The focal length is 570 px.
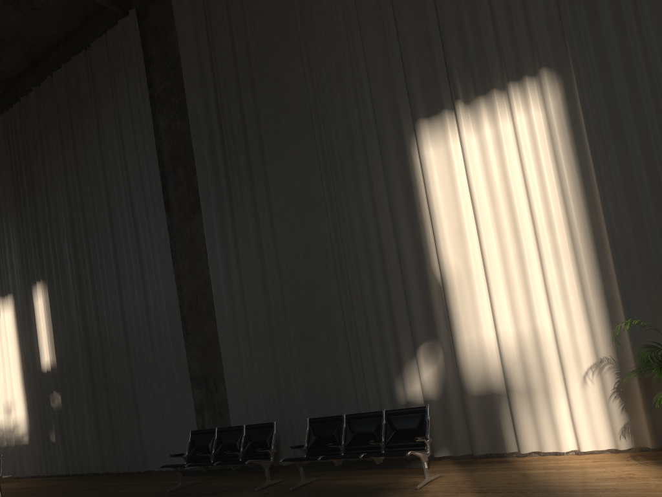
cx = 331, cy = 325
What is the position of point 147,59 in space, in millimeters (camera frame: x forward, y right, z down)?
(10744, -3466, -5029)

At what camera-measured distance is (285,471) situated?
8.72m

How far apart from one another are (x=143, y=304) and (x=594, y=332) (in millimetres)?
7889

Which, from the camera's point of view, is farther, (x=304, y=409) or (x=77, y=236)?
(x=77, y=236)

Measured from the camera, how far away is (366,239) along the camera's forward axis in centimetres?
792

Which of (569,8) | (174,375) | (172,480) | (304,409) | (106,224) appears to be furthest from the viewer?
(106,224)

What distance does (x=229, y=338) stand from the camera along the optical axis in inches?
374

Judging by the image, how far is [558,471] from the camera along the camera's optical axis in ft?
19.5

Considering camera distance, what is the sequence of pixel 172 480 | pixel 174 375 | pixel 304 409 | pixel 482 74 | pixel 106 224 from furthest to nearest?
pixel 106 224 > pixel 174 375 > pixel 172 480 > pixel 304 409 > pixel 482 74

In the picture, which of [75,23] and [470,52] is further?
[75,23]

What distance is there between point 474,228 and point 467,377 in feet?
6.11

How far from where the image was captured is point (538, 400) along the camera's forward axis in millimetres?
6661

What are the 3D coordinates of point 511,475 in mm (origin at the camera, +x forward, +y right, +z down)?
(6114, 1938, 1612)

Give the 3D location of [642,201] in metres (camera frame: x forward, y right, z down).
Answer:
(5.98, 3.28, -1.30)

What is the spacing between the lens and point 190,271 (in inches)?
403

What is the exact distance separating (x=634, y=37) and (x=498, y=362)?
3.81 metres

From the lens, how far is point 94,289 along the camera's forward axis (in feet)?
38.3

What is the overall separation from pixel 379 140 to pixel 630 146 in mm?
3102

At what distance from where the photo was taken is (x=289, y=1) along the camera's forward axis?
8.58 meters

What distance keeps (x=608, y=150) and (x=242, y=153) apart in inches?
214

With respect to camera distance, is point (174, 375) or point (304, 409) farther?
point (174, 375)

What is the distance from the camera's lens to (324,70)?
27.2 feet

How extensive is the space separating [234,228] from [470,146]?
4099mm
